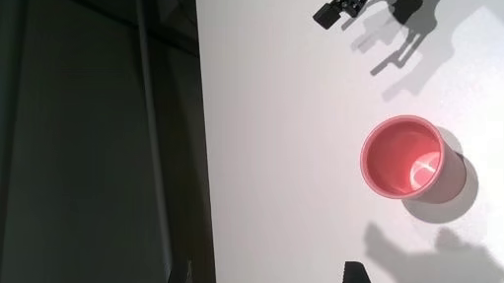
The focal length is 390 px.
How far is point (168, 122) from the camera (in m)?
1.35
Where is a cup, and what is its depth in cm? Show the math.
Location: (409, 163)
Opposite edges: (361, 152), (464, 163)
Size in pixels = sqrt((464 - 361)**2 + (163 - 152)**2) = 104 px
Real size ~ 9.0 cm
Distance from the camera = focal length * real size / size in pixels = 390 * 9.0 / 104 = 33.8 cm
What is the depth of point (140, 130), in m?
1.24
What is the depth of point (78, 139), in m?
1.05
